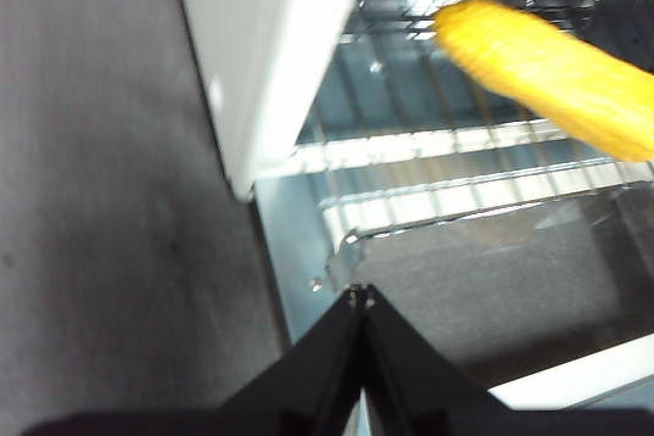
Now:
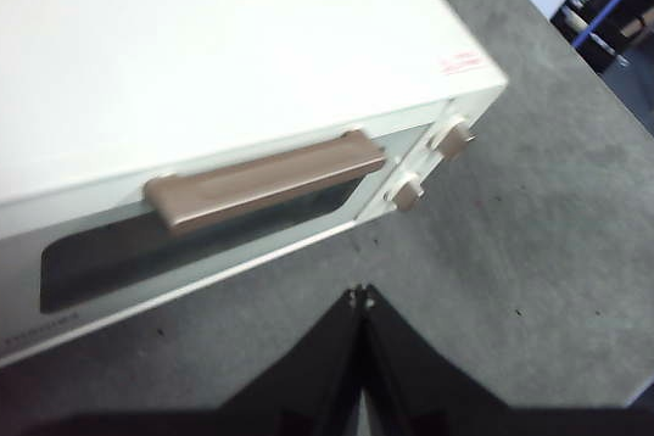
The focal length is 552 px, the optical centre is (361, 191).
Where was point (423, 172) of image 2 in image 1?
out of view
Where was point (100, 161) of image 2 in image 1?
out of view
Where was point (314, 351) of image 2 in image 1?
on the gripper
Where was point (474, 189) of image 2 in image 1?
out of view
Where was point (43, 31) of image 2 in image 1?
out of view
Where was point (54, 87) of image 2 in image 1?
out of view
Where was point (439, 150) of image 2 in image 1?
out of view
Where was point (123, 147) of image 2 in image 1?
out of view
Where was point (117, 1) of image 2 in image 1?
out of view
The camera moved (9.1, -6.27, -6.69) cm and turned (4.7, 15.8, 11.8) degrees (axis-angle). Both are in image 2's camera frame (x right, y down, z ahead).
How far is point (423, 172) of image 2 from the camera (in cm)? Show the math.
Same point in image 1: out of view, so can't triangulate
Depth by eye ≈ 49.2 cm
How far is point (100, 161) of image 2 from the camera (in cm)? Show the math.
Same point in image 1: out of view, so can't triangulate
Depth by eye ≈ 23.7 cm
